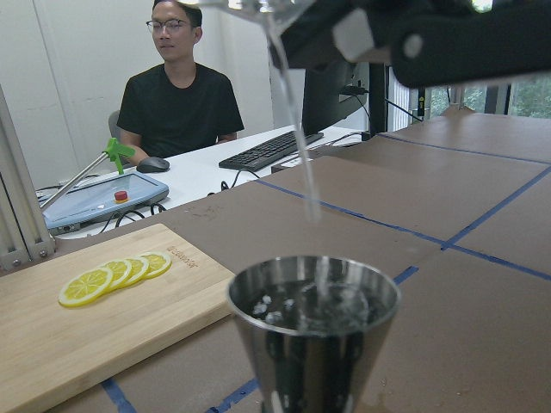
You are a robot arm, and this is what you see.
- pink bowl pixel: not found
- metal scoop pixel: no metal scoop in view
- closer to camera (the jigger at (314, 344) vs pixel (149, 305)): the jigger at (314, 344)
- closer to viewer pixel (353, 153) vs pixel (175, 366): pixel (175, 366)
